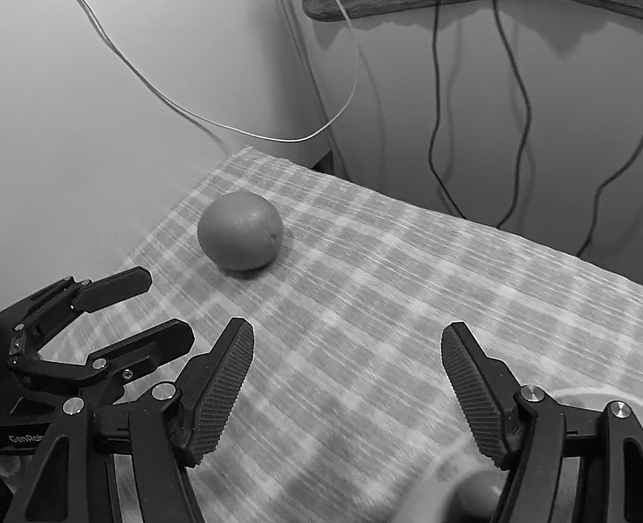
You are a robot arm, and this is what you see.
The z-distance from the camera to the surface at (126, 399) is two hundred thirty-three millimetres.
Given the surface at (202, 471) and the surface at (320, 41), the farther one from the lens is the surface at (320, 41).
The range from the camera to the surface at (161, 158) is three hundred fifty-one millimetres.
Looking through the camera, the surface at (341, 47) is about three hundred eighty-seven millimetres away.
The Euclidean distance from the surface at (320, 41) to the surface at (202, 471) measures five hundred seven millimetres.
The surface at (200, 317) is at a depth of two hundred sixty-eight millimetres.
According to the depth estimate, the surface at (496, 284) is two hundred nine millimetres from the camera.
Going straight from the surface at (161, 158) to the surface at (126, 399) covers two hundred sixty-eight millimetres.
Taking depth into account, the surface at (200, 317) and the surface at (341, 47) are three hundred seventy-nine millimetres apart.
